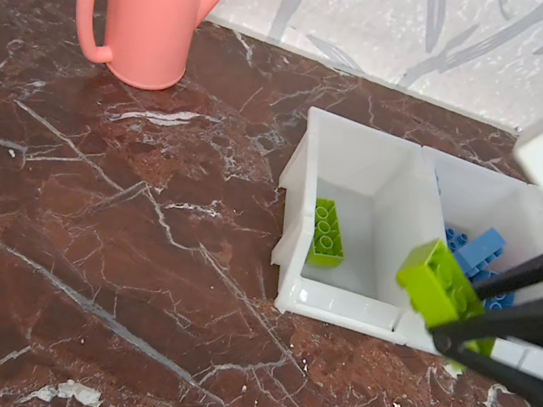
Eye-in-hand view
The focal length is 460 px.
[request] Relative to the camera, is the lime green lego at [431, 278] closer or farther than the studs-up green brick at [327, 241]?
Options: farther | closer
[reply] closer
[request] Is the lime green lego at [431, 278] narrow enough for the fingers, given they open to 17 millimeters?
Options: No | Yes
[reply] No
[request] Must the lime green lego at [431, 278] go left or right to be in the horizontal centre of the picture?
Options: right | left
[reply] left
